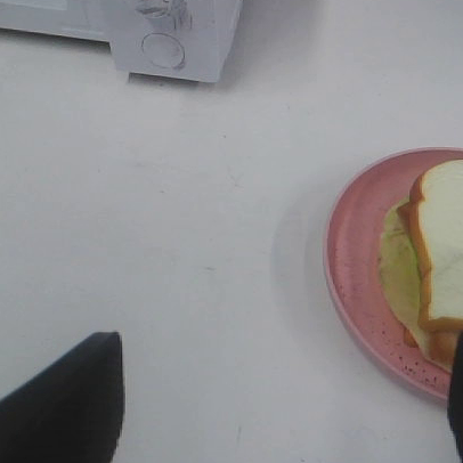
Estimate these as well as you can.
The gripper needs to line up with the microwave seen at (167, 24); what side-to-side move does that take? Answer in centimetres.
9.0 centimetres to the left or so.
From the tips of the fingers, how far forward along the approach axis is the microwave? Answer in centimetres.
It's 38.6 centimetres.
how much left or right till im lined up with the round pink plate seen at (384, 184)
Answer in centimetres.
My estimate is 8.3 centimetres to the right.
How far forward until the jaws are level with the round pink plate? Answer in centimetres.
33.6 centimetres forward.
